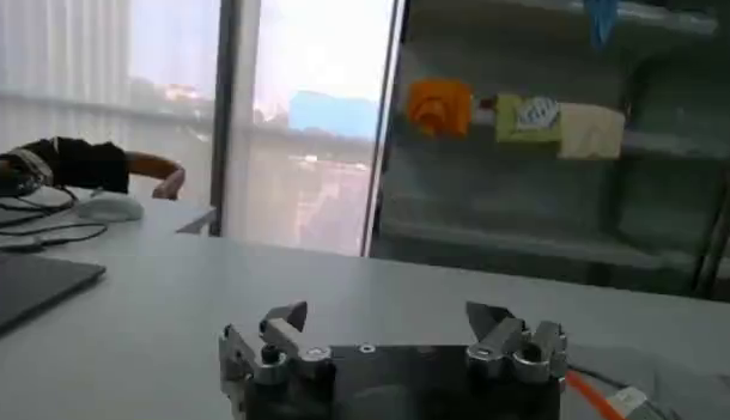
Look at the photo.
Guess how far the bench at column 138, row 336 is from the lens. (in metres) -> The camera is 0.352 metres from the bench at column 138, row 336.
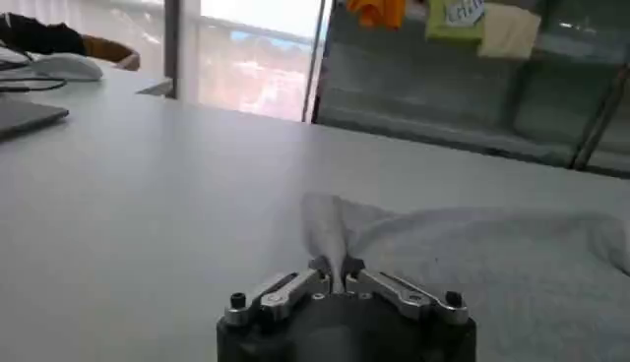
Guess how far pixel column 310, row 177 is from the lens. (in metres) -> The camera is 0.365 metres from pixel column 310, row 177.
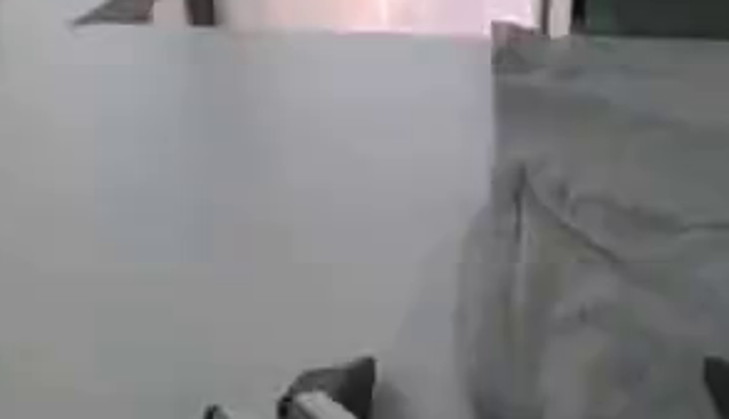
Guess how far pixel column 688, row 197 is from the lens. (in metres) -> The camera is 0.307 metres from pixel column 688, row 197.
